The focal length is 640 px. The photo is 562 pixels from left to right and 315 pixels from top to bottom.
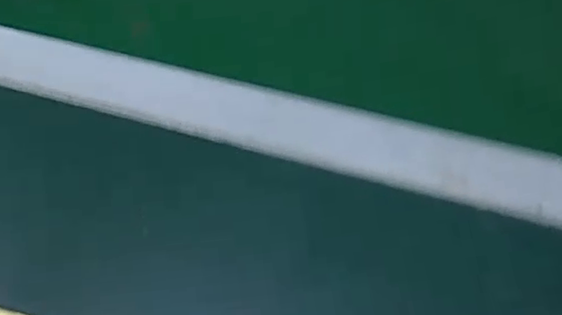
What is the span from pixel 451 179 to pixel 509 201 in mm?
33

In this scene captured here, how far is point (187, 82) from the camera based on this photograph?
1.317ft

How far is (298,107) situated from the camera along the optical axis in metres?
0.41

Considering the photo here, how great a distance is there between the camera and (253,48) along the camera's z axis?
0.52 metres

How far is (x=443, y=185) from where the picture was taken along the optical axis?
1.296ft

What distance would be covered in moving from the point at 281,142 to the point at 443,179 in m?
0.09

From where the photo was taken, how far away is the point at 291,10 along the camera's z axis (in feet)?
1.66

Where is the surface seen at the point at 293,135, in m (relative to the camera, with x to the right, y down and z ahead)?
(0.006, -0.015, 0.404)

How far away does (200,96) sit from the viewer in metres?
0.40

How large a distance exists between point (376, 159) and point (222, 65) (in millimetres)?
179

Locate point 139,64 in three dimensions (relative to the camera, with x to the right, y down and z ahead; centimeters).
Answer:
(-9.1, -6.1, 39.9)

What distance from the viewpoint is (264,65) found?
0.52 metres

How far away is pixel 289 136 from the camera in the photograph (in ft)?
1.32

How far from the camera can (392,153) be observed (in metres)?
0.41

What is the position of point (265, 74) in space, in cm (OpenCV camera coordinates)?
(-1.4, -6.8, 51.8)
